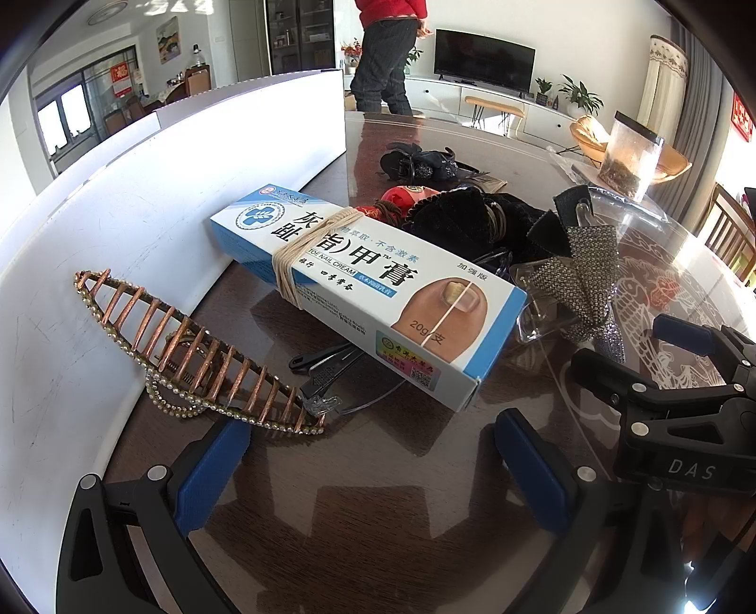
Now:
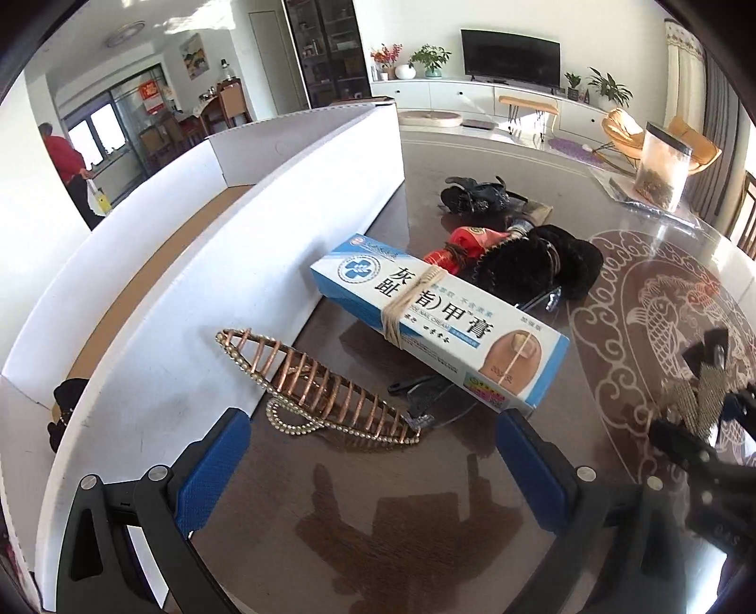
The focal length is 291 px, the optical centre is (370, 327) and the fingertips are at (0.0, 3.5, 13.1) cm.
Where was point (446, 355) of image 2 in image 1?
[349, 308]
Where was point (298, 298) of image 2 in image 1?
[201, 259]
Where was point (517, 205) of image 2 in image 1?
[467, 175]
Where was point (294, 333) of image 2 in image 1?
[194, 300]
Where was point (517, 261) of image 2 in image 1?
[442, 206]
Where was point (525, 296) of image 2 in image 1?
[467, 252]
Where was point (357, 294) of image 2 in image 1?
[251, 240]
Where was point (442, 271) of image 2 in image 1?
[356, 212]
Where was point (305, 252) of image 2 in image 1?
[209, 204]
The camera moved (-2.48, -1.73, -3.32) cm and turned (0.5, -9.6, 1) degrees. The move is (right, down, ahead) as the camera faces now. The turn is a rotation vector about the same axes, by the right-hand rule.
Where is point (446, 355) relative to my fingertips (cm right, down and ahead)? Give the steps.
In image 1: (349, 308)
Lens distortion: small
Without the rotation = (349, 308) rotated by (-0.5, 9.6, -1) degrees = (398, 310)
Shift in x = 398 - 446 = -48 px
Pixels from centre = 398 - 370 = 28 px
Depth = (focal length · move right - pixels from centre · move ahead) / shift = (291 · (-2.48) - 28 · (-3.32)) / (-48) = (-721.68 - (-92.96)) / (-48) = -628.72 / (-48) = 13.1 cm
Right of the camera = (x - centre x) · depth / focal length = (446 - 370) · 13.1 / 291 = 3.4 cm
Down from the camera = (y - centre y) · depth / focal length = (355 - 327) · 13.1 / 291 = 1.3 cm
Offset = (right, down, depth) - fingertips = (3.4, 1.3, 13.1) - (0.0, 3.5, 13.1) = (3.4, -2.2, 0.0) cm
Between the fingers? no
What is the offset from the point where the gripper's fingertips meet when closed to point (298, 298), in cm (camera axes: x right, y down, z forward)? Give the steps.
In image 1: (201, 259)
Lens distortion: too large to triangulate
Depth ≈ 19.2 cm
Right of the camera ≈ -4.9 cm
Down from the camera ≈ -2.0 cm
Offset = (right, down, depth) - fingertips = (-4.9, -2.0, 19.2) - (0.0, 3.5, 13.1) = (-4.9, -5.5, 6.1) cm
Between the fingers? no
